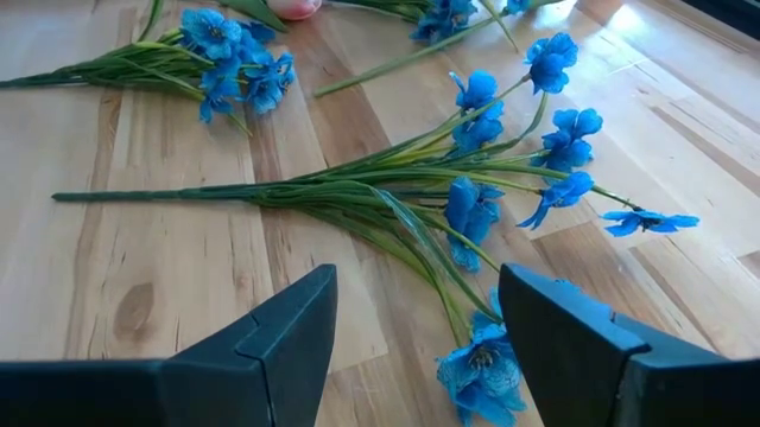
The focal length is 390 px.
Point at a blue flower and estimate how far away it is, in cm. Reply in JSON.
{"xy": [552, 53], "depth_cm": 20.4}
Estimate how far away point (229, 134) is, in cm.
26.2
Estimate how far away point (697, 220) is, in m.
0.167
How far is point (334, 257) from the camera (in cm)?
19.9
